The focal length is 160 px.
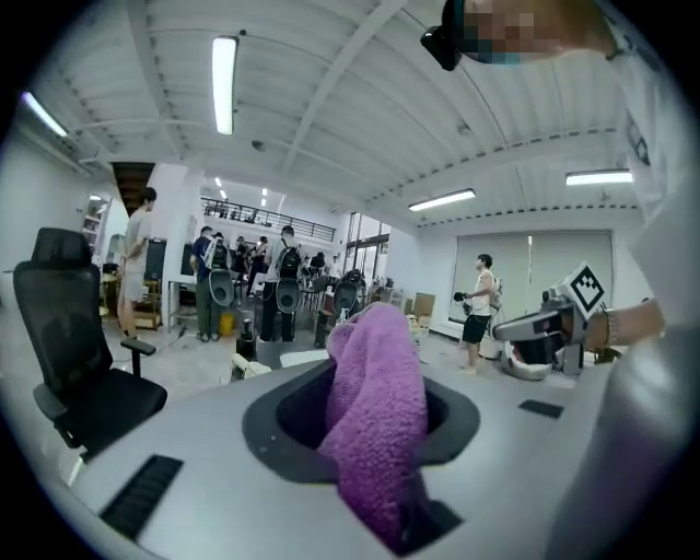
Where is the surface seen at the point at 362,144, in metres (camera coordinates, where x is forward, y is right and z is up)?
(1.861, 0.122, 1.814)

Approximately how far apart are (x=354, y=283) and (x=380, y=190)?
6.570 ft

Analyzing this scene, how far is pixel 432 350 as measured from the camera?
278.9 cm

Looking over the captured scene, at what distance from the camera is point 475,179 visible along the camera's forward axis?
201.8cm

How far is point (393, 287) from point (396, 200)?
8.805ft

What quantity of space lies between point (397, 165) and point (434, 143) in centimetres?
69.7

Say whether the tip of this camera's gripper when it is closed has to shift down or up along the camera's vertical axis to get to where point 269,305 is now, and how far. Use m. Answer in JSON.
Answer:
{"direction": "down", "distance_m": 0.323}

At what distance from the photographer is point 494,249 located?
3.020 meters

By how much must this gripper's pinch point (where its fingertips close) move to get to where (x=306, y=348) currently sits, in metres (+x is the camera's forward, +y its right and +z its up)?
(0.654, -0.237, -0.285)

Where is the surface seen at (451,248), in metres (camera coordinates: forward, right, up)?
(3.828, 2.485, 0.790)

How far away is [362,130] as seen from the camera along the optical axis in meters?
1.608

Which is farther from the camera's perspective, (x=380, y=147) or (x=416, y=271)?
(x=416, y=271)

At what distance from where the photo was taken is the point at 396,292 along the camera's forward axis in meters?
4.770

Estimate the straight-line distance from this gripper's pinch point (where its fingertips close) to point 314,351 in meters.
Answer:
0.717

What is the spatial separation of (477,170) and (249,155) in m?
3.407

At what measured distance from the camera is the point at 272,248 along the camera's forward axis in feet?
7.172

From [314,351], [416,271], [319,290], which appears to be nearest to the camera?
[314,351]

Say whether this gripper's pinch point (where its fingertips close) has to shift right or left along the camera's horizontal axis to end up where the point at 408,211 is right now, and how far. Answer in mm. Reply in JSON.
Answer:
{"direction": "right", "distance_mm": 1314}

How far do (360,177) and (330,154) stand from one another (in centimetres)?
62.7

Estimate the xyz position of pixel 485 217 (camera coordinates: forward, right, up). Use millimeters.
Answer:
(3082, 3019, 1442)

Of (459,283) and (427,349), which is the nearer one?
(427,349)

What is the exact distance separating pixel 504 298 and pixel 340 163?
13.472 feet

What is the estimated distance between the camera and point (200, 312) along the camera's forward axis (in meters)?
1.650

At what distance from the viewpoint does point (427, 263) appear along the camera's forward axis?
4.370 meters

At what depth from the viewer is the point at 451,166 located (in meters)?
1.914

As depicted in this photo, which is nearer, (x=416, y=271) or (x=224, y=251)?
(x=224, y=251)

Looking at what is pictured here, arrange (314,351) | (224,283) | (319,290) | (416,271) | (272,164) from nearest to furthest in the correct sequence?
(314,351)
(224,283)
(272,164)
(319,290)
(416,271)
